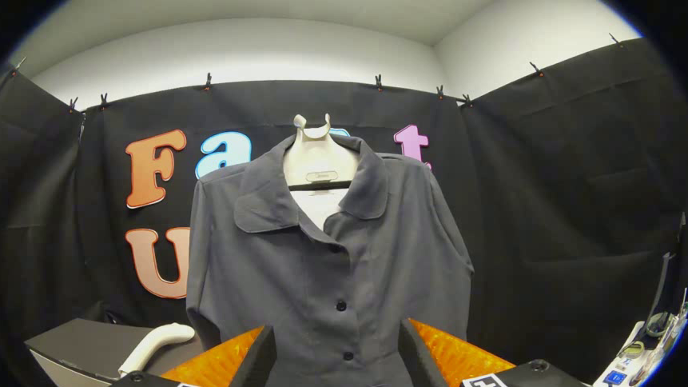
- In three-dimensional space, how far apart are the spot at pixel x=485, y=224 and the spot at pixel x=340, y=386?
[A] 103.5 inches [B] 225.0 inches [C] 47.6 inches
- C
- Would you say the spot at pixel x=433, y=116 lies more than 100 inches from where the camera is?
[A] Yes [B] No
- B
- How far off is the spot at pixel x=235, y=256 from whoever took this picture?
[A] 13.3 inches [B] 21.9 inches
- A
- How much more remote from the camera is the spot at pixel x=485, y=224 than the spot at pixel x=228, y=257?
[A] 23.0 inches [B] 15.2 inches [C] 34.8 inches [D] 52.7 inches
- C
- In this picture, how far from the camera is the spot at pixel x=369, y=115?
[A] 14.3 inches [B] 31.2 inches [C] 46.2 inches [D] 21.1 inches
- C
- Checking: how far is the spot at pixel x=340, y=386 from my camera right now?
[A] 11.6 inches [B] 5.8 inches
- A
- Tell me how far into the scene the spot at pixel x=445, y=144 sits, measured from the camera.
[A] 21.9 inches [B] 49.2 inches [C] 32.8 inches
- B
